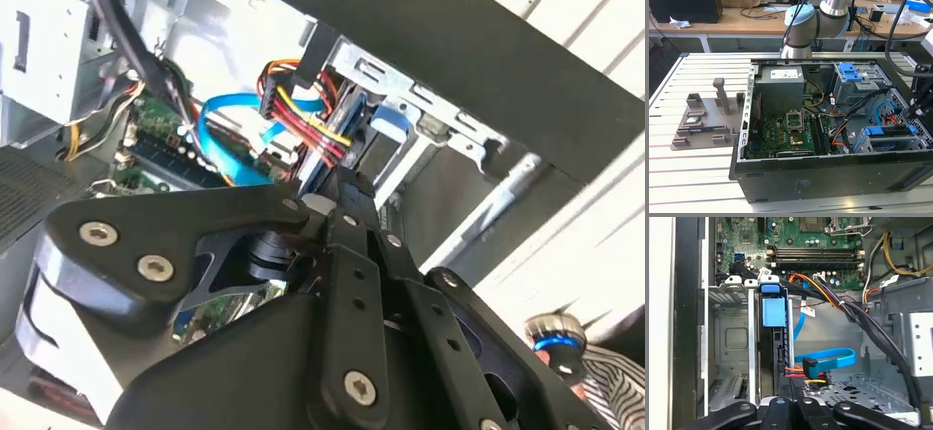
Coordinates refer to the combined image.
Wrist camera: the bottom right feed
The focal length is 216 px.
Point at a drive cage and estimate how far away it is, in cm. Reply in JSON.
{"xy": [734, 287], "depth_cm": 21.6}
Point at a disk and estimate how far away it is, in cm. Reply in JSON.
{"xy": [773, 313], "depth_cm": 20.1}
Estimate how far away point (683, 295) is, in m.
0.18
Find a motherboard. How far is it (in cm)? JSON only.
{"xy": [822, 224], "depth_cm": 36.2}
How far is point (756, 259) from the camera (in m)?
0.35
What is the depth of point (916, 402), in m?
0.21
